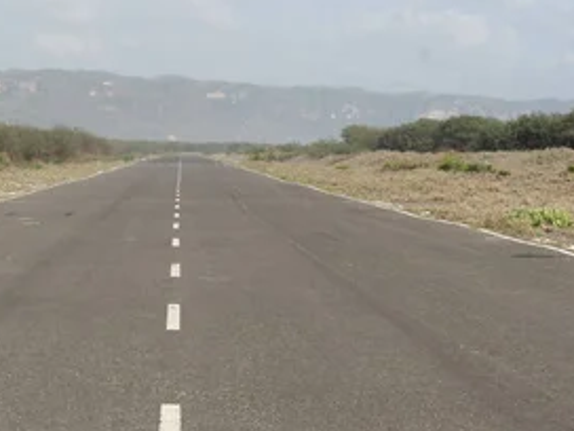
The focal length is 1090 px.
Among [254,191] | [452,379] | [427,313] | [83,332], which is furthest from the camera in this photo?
[254,191]

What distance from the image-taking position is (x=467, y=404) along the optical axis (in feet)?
25.4

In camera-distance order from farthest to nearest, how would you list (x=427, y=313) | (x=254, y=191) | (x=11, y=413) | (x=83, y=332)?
(x=254, y=191)
(x=427, y=313)
(x=83, y=332)
(x=11, y=413)

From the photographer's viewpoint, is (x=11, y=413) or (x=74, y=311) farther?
(x=74, y=311)

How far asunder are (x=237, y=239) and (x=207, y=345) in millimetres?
12552

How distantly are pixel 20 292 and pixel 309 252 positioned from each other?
24.3ft

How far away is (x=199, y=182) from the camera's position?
59.8 metres

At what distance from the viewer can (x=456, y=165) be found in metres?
67.8

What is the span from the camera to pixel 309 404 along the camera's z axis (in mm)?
7583

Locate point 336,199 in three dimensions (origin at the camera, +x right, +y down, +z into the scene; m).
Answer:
(1.85, -0.59, 41.69)

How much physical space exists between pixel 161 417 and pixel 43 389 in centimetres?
121

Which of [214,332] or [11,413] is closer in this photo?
[11,413]

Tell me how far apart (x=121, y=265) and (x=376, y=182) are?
41404 mm

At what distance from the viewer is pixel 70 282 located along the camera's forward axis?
1459cm

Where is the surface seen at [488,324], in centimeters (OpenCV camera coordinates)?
(209, 114, 1159)

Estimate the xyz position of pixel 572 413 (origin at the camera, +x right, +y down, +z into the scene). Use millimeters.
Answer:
(1941, 1351, 7621)

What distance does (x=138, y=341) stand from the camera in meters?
9.98

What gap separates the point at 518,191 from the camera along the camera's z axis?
153ft

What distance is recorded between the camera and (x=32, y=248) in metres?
19.7

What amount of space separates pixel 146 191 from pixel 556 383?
40288 millimetres

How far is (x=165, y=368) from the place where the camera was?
8.71 meters

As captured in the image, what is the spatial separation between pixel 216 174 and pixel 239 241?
57.7 metres

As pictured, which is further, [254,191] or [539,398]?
[254,191]
